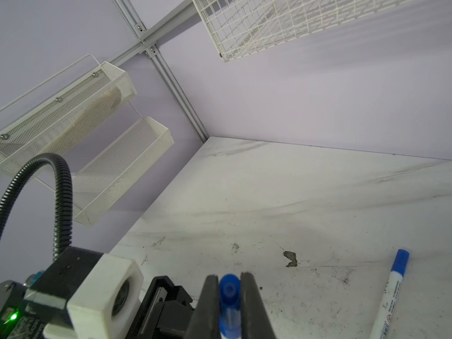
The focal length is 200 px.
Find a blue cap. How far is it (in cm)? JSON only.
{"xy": [400, 261], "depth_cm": 27.9}
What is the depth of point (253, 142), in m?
0.658
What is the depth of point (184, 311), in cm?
15.8
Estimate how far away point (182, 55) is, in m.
0.611
